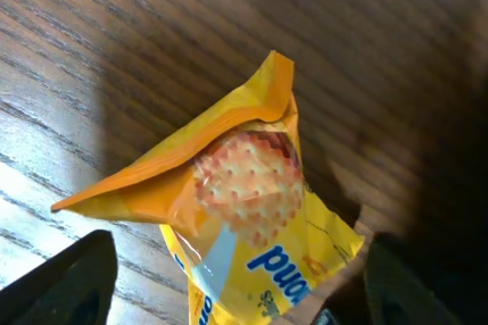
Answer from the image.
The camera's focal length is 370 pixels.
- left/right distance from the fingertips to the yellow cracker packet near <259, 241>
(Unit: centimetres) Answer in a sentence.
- For the fingers to line up with the yellow cracker packet near <259, 241>, the hand should shift 0.6cm to the right.
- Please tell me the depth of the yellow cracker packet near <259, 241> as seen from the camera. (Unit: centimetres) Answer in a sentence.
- The camera is separated from the yellow cracker packet near <259, 241> by 8.1cm.
